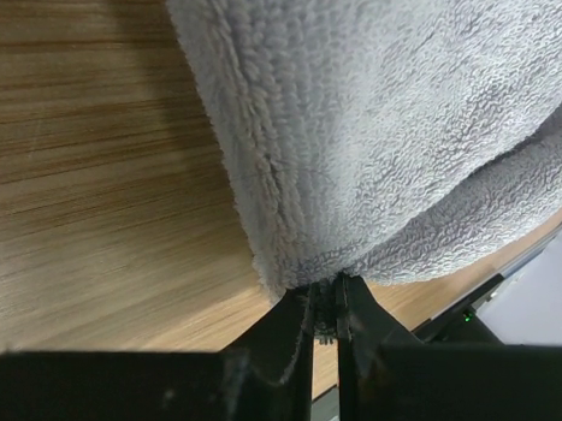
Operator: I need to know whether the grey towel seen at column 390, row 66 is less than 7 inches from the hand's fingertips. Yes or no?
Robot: Yes.
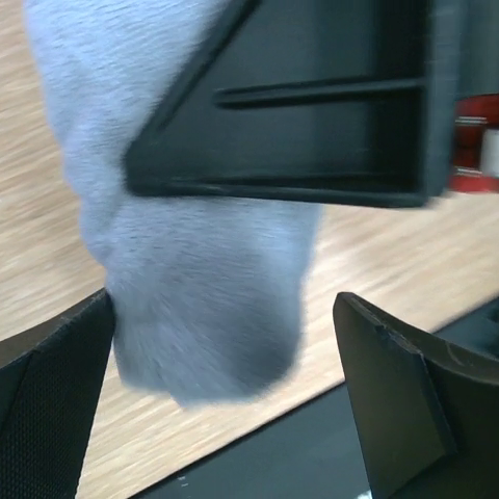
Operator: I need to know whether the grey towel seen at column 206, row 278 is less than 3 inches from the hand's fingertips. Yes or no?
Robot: Yes.
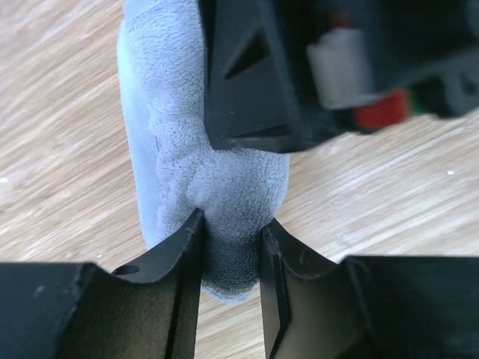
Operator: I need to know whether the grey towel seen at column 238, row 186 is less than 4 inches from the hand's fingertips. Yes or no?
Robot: Yes.
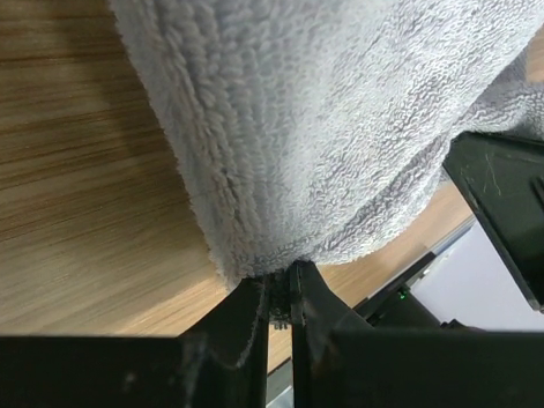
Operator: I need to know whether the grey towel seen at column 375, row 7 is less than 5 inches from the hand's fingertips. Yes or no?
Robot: Yes.
